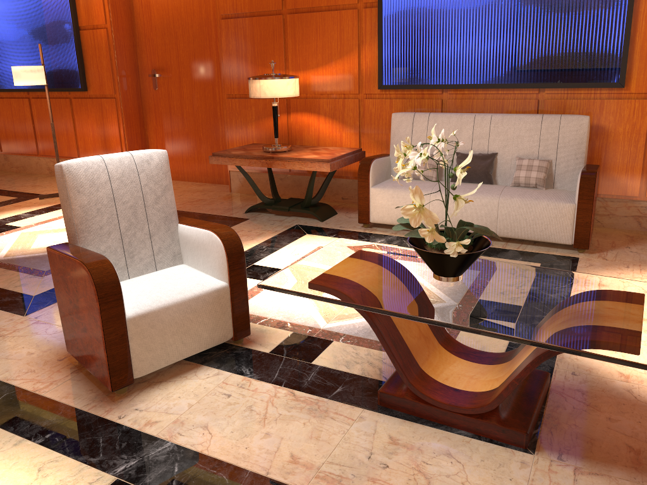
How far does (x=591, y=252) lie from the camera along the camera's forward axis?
159 inches

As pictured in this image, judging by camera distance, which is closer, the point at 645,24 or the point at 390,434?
the point at 390,434

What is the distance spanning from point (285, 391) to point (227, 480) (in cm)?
56

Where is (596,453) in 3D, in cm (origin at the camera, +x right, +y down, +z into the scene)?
(97, 83, 199)

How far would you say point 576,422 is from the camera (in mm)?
2162

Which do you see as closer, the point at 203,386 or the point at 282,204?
the point at 203,386

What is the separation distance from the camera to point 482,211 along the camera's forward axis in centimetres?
425

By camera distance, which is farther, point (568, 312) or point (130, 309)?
point (130, 309)

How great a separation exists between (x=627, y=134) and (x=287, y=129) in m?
3.07

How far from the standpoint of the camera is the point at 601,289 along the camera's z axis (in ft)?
7.10

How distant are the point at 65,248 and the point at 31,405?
2.25 ft

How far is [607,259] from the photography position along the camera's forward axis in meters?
3.90

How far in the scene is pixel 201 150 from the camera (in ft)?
22.3

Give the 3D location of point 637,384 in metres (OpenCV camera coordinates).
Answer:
(1.34, 0.71, 2.40)

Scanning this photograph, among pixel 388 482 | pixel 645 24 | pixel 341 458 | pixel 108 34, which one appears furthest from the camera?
pixel 108 34

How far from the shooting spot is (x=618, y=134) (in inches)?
172

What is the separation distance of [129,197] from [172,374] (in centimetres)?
87

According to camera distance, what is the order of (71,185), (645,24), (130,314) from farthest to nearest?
(645,24) → (71,185) → (130,314)

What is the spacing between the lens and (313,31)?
5.33m

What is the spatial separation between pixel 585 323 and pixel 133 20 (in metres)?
6.46

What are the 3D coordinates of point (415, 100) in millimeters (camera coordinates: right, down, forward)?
(828, -1076, 5043)

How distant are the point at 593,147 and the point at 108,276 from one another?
12.5 ft

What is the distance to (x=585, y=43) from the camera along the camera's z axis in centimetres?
427
